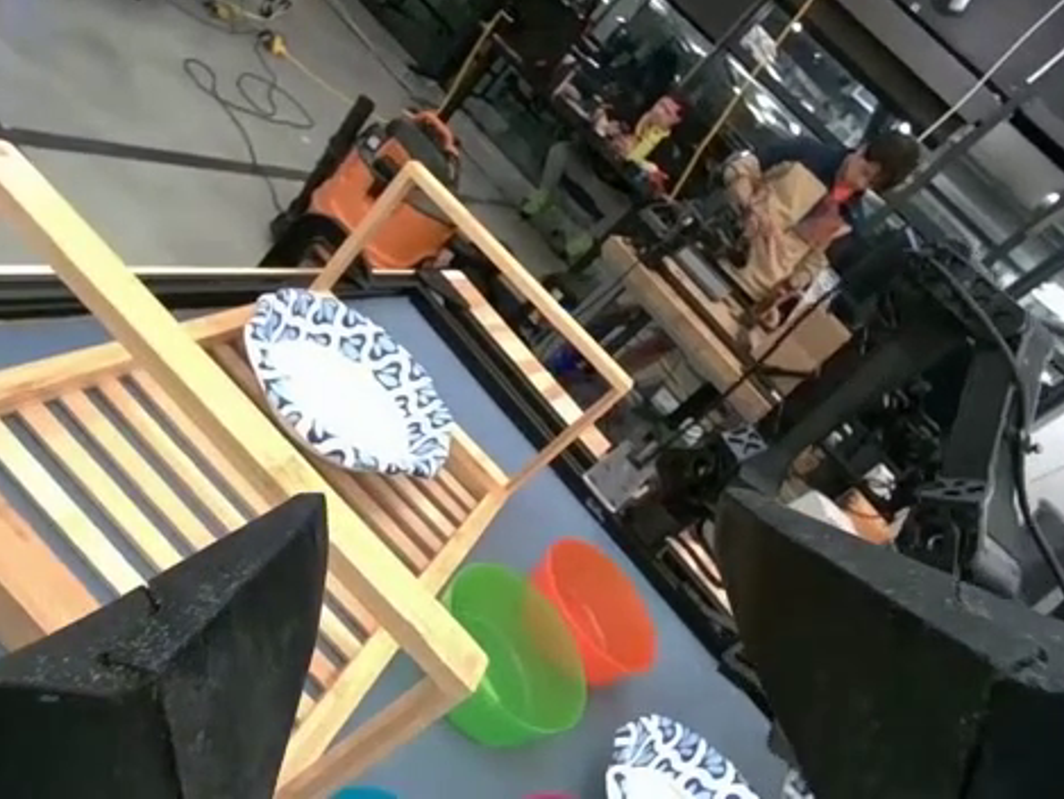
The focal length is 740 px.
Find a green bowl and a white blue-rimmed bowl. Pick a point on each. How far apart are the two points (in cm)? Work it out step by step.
Green bowl: pixel (502, 720), depth ~ 45.3 cm
White blue-rimmed bowl: pixel (350, 391), depth ~ 58.6 cm
Gap across the image ~ 23.3 cm
Depth gap = 58.6 - 45.3 = 13.3 cm
Distance = sqrt(gap across the image**2 + depth gap**2) = sqrt(23.3**2 + 13.3**2) = 26.8 cm
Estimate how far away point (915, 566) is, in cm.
8.1
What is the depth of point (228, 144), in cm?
327.6
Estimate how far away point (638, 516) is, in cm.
78.2
